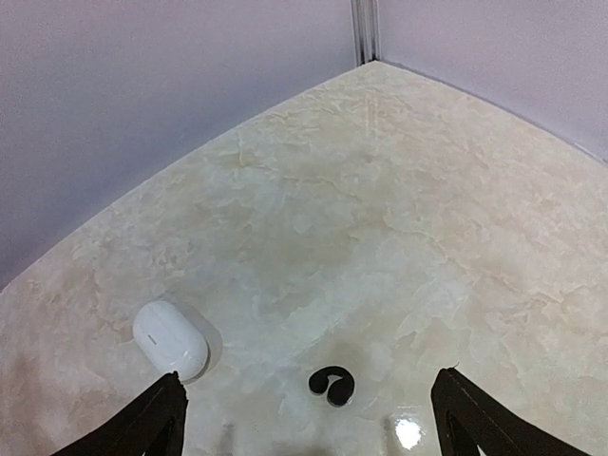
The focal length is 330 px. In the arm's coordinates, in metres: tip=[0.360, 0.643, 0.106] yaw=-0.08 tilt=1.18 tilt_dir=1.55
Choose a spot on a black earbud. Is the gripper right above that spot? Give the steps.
Black earbud: at (340, 391)
Where the gripper would land: (335, 427)
Gap right in the image ≈ 0.005 m
Gap up in the image ≈ 0.020 m
Image right, in the arm's axes = (cos(yaw), sin(yaw)) = (cos(-0.08), sin(-0.08)) = (0.997, -0.080)
Image up, in the arm's axes = (-sin(yaw), cos(yaw)) = (0.080, 0.997)
Move = gap right × image right + gap up × image up = 0.005 × (0.997, -0.080) + 0.020 × (0.080, 0.997) = (0.007, 0.020) m
Goal = tip + move = (0.360, 0.643) + (0.007, 0.020) = (0.367, 0.663) m
Distance to move = √(0.007² + 0.020²) = 0.021 m
Lined up (within 0.02 m)? 0.021 ≥ 0.02, so no
